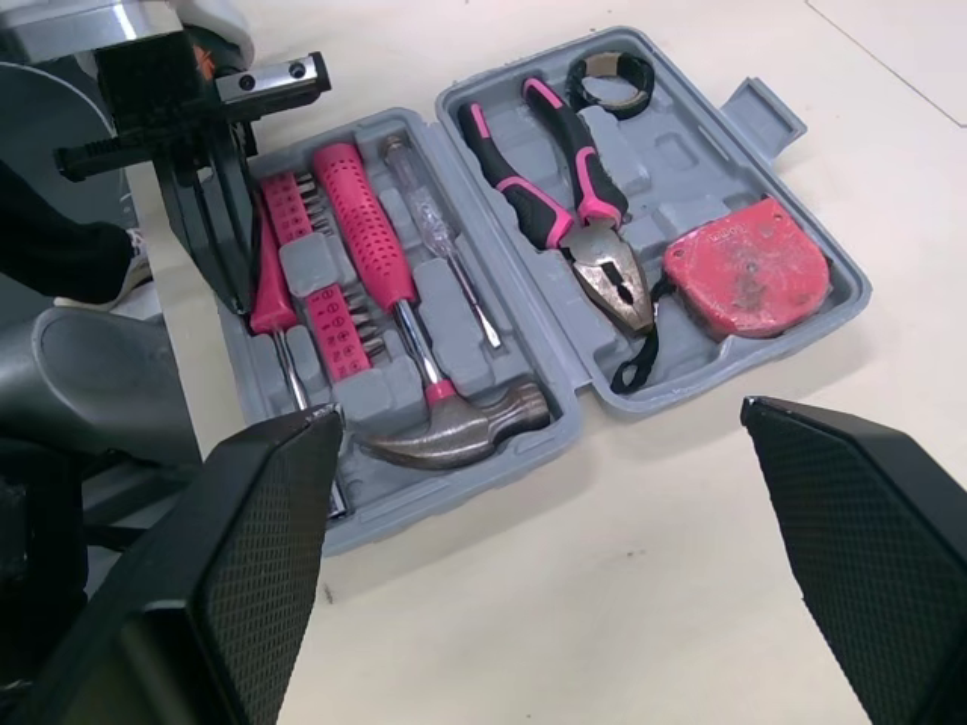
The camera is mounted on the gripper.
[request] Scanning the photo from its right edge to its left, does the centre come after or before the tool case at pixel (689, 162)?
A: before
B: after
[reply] B
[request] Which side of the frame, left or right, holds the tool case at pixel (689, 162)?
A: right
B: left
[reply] A
